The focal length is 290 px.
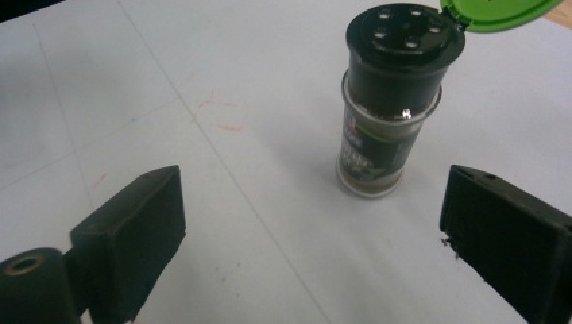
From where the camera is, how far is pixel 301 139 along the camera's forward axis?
21.3 centimetres

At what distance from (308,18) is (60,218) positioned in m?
0.269

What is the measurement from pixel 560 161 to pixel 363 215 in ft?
0.427

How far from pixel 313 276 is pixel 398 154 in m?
0.081

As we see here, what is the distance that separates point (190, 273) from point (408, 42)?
161 mm

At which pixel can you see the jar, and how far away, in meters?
(387,114), 0.122 meters

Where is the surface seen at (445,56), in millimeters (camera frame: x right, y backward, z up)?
(57, -104, 38)

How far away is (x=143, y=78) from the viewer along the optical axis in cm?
26.6

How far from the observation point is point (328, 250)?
0.170m

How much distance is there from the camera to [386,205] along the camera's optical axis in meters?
0.180

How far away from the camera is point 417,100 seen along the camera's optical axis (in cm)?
11.6

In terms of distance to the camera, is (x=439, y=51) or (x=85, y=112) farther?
(x=85, y=112)

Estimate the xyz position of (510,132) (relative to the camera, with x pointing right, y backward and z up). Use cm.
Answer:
(15.3, -19.8, 2.0)

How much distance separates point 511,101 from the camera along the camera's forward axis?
0.211m

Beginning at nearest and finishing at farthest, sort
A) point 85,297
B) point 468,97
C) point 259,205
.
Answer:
point 85,297, point 259,205, point 468,97

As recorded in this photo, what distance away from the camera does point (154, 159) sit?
0.217 metres

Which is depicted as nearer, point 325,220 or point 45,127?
point 325,220

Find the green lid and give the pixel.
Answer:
(501, 15)

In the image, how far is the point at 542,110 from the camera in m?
0.205
